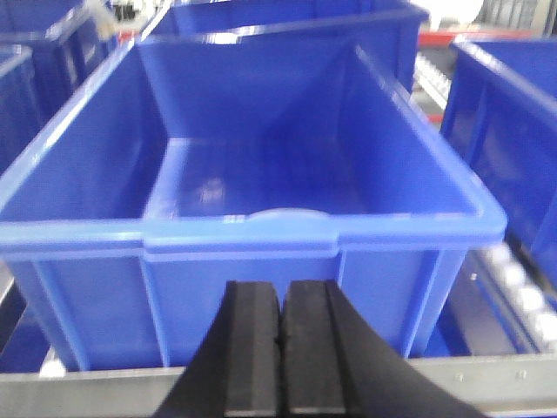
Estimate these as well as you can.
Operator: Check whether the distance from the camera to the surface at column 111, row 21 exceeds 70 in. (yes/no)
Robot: no
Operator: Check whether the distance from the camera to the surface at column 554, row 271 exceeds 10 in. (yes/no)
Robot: yes
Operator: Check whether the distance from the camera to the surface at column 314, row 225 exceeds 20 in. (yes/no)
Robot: no
